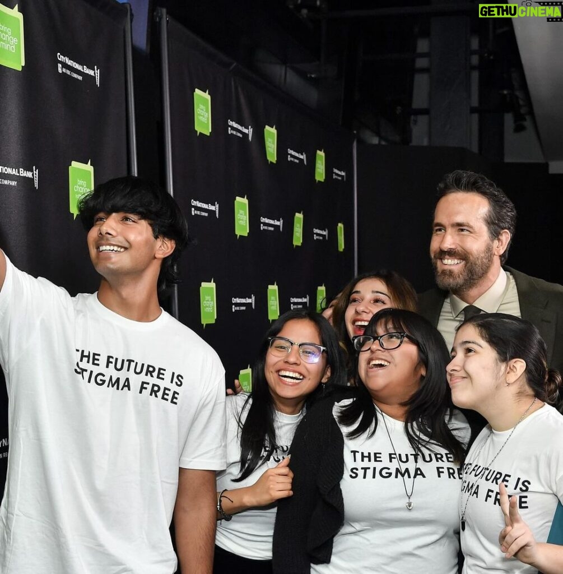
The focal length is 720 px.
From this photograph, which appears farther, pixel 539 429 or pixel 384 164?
pixel 384 164

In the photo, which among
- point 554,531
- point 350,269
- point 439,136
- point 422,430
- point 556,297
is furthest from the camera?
point 439,136

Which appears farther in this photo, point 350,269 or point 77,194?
point 350,269

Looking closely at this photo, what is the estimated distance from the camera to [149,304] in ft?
6.59

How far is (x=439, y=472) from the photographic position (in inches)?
83.9

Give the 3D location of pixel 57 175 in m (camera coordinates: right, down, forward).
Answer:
(-0.73, -0.36, 2.35)

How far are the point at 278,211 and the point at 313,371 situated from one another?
1907mm

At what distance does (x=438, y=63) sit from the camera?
6.98 m

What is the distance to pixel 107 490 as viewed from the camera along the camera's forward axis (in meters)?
1.84

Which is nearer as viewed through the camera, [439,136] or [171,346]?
[171,346]

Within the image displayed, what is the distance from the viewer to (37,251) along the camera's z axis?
2262 millimetres

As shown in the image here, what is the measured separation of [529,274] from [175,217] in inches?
314

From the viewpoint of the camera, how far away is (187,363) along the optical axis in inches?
78.8

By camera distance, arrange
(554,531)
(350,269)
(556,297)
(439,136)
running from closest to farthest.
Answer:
(554,531) → (556,297) → (350,269) → (439,136)

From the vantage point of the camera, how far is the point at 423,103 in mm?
10414

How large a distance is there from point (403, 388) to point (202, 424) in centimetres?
62

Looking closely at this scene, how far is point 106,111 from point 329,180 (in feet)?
8.38

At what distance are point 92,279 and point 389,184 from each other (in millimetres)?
3954

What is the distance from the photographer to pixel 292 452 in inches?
86.2

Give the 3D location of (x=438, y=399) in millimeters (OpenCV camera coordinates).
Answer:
(479, 345, 2211)

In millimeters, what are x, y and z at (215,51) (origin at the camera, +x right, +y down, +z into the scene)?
(-319, -1142, 3518)

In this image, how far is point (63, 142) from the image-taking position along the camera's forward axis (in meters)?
2.39

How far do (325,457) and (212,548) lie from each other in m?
0.43
